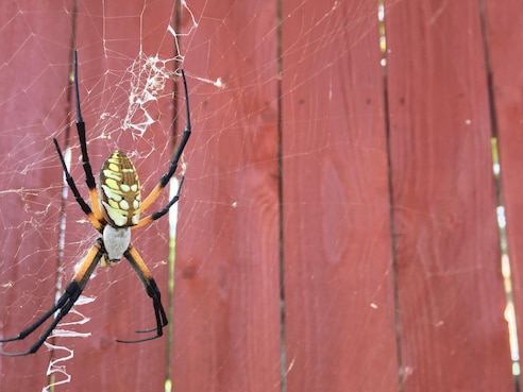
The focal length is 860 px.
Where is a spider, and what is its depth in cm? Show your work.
Location: (111, 226)
Edge pixels: (34, 352), (181, 71)
Apparent span = √((181 - 34)² + (352 - 71)²) = 317 px
True span ≈ 6.6 cm
Depth = focal length × true span / apparent span = 860 × 6.6 / 317 = 17.9 cm
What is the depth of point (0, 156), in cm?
18.2
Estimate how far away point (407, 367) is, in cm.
17.6
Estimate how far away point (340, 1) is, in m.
0.19
